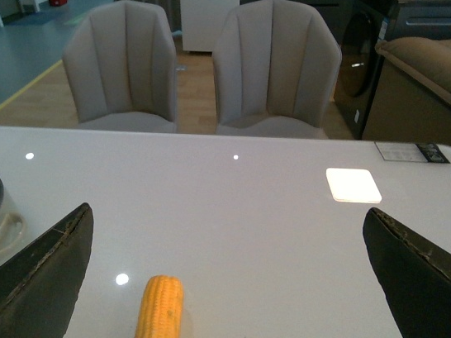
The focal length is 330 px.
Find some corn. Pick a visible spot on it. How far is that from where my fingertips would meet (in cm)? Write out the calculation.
Where the fingertips would meet: at (226, 217), depth ≈ 10.0 cm
Corn: at (161, 307), depth ≈ 37.9 cm
Forward = object depth - fingertip depth = 37.9 - 10.0 = 27.9 cm
Right of the fingertips ≈ -5.4 cm
Down from the fingertips ≈ 16.7 cm
Straight-line distance = √(forward² + right² + down²) = √(27.9² + (-5.4)² + 16.7²) = 33.0 cm
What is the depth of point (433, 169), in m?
0.698
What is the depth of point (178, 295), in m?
0.404
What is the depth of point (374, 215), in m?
0.096
